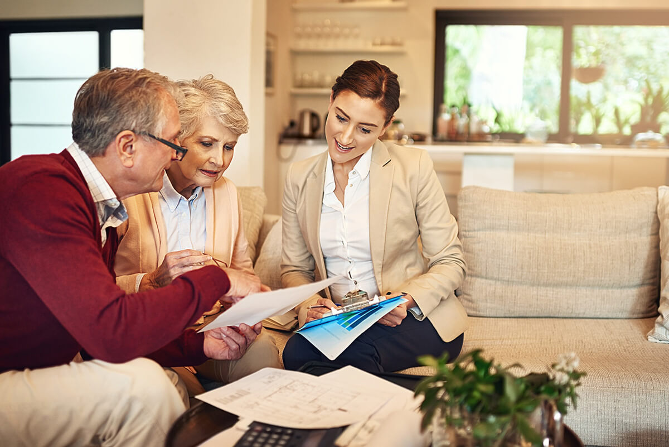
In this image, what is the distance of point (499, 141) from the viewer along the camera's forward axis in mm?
5527

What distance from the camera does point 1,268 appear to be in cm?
124

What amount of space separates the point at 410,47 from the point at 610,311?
13.8ft

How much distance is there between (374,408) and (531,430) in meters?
0.39

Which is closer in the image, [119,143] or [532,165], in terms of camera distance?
[119,143]

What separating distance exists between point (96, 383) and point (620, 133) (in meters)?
5.76

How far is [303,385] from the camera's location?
1.34 m

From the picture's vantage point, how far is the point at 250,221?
2.57 meters

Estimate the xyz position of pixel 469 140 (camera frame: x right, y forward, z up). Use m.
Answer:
(1.11, 5.33, 0.68)

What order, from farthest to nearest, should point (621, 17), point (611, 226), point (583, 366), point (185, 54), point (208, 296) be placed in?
point (621, 17), point (185, 54), point (611, 226), point (583, 366), point (208, 296)

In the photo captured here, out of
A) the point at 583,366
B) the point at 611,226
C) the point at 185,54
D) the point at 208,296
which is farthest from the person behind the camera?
the point at 185,54

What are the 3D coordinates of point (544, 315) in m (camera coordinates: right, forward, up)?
(0.76, 2.36, -0.33)

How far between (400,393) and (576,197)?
144cm

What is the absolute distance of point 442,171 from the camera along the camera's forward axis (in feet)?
19.5

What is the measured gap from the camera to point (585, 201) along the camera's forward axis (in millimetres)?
2422

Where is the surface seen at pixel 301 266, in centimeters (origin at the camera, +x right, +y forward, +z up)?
(-11, 214, -14)

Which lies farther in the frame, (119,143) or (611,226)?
(611,226)

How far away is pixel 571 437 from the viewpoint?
3.83 ft

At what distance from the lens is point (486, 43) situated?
6.02 meters

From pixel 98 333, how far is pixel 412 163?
3.94ft

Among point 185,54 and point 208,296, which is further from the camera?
point 185,54

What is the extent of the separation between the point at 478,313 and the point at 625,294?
52 centimetres

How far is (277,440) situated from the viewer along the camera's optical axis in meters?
1.11
